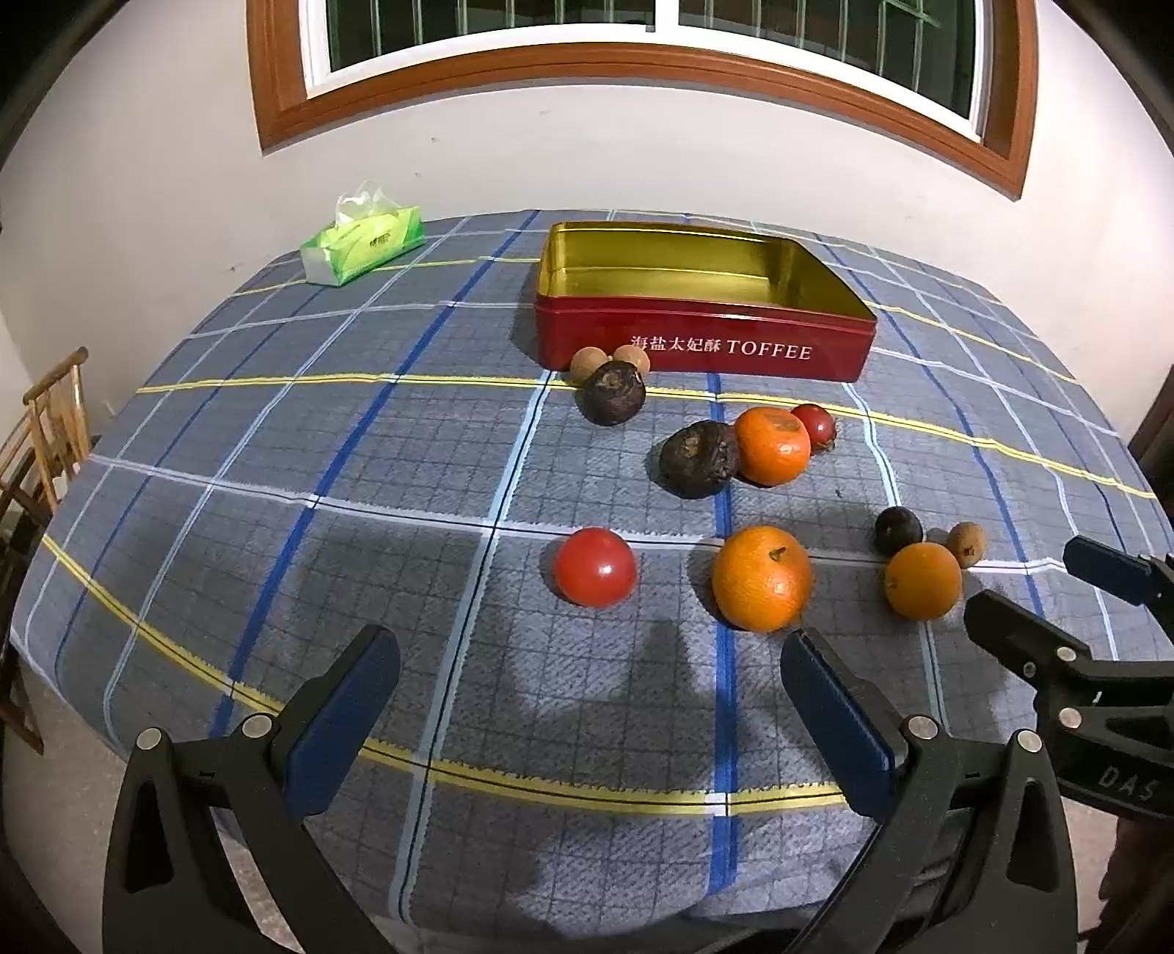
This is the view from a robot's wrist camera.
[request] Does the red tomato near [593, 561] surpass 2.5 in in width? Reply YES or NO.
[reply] NO
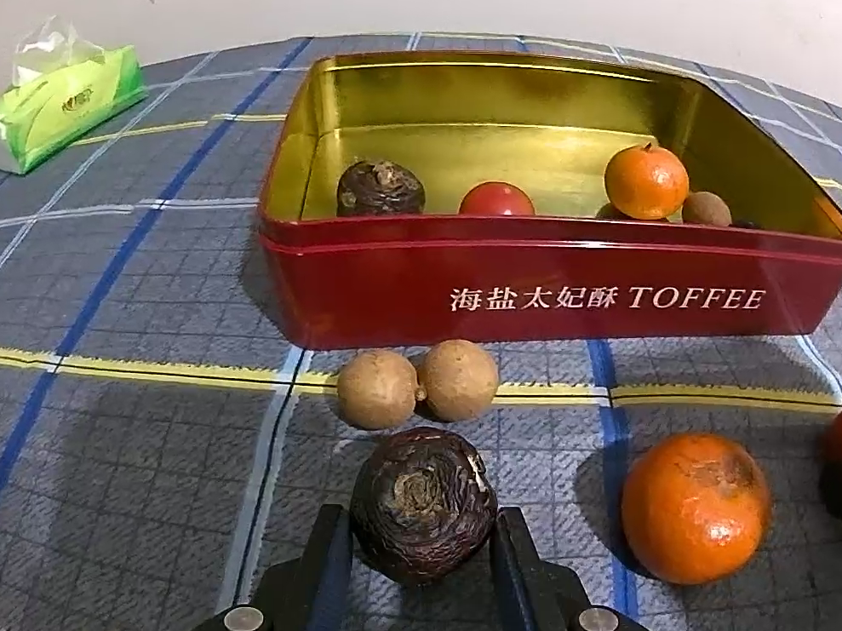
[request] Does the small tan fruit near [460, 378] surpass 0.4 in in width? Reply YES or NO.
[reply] YES
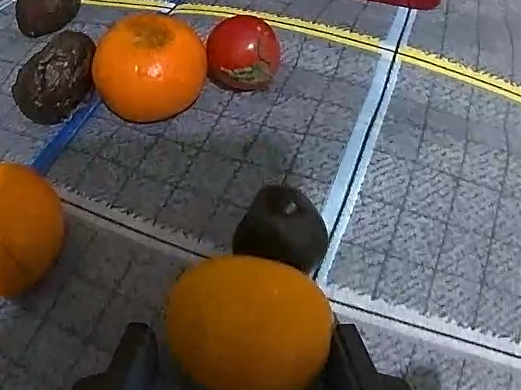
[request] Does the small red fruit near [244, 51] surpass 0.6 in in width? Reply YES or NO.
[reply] YES
